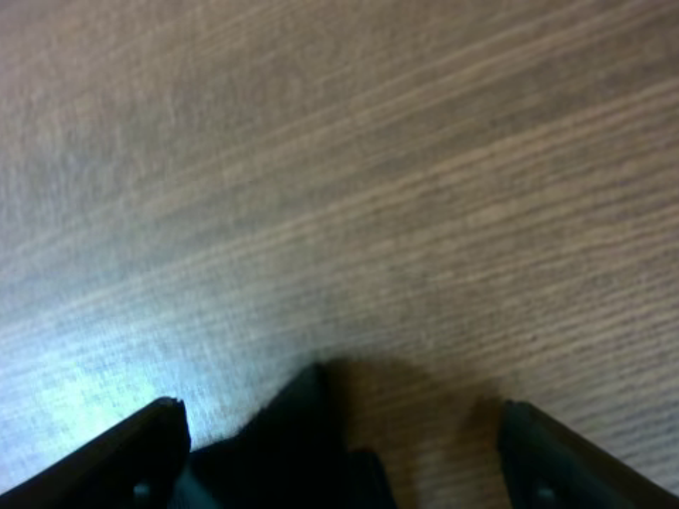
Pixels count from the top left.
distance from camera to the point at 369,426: 109 mm.
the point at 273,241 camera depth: 126 mm.
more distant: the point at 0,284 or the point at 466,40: The point at 0,284.
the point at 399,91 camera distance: 124 mm.
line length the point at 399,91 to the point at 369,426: 87 mm.
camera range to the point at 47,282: 147 mm.
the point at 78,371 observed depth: 136 mm.
